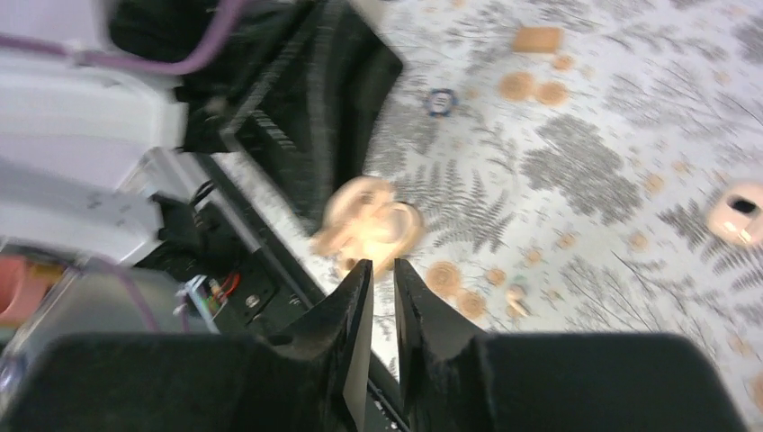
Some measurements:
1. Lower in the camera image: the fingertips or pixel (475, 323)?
pixel (475, 323)
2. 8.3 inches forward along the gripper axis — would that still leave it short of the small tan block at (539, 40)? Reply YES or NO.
YES
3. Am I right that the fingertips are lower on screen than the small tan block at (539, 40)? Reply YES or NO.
YES
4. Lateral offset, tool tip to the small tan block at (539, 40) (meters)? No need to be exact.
0.18 right
